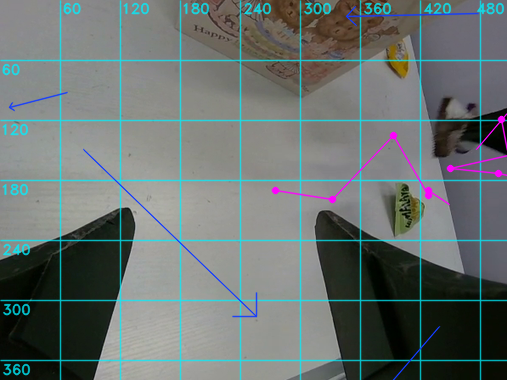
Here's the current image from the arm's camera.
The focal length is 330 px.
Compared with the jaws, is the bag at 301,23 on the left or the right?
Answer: Right
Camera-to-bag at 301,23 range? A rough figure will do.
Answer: 340 millimetres
